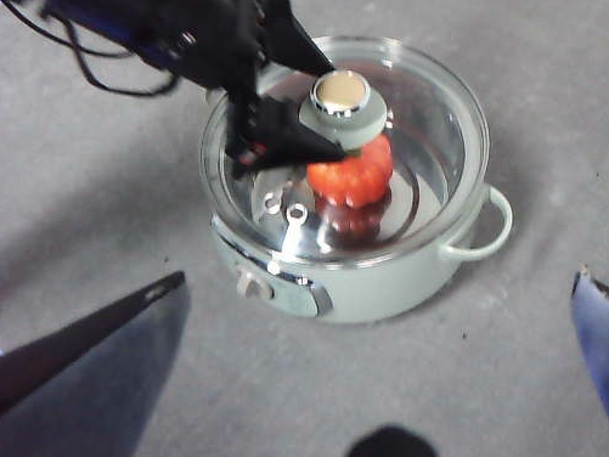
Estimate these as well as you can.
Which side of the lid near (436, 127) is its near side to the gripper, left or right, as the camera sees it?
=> left
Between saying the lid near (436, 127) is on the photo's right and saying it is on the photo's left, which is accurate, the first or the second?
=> the first
